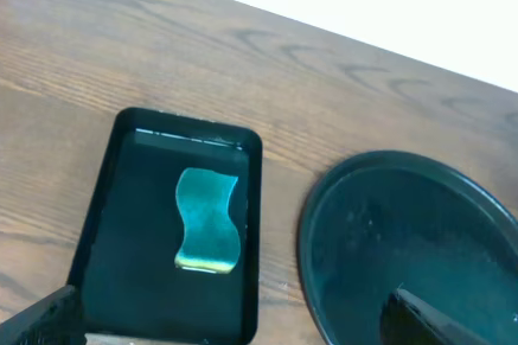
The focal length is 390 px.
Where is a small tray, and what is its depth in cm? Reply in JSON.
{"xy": [153, 300], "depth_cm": 40.5}
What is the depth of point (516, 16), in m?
0.658
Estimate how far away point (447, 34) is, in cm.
70.5
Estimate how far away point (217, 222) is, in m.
0.440
